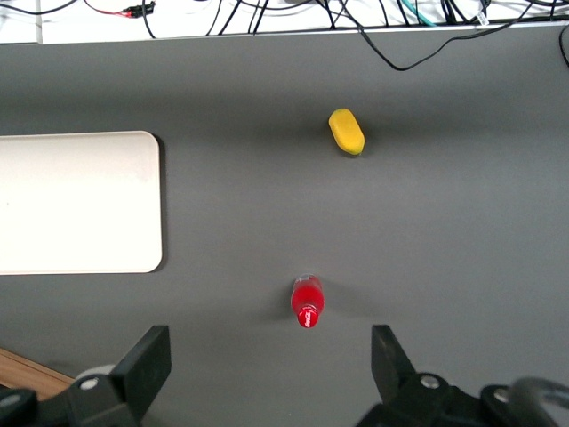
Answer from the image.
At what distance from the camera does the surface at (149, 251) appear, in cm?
64.9 cm
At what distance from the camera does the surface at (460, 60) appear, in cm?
62.6 cm
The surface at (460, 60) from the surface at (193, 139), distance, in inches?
20.3 in
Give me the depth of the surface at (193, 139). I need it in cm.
64.6 cm
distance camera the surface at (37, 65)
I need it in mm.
656 mm
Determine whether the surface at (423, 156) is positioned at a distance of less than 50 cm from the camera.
nope
